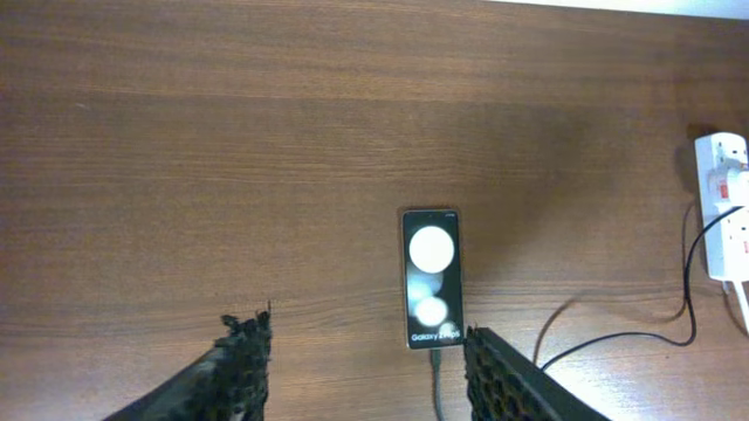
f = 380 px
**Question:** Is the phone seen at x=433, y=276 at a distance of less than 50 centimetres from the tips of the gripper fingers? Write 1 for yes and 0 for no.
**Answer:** 1

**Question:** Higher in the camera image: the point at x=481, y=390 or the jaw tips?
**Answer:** the jaw tips

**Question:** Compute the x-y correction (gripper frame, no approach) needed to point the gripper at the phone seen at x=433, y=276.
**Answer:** right: 7.1 centimetres, then down: 20.2 centimetres

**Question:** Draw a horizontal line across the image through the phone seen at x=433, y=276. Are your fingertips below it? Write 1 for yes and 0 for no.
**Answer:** 1

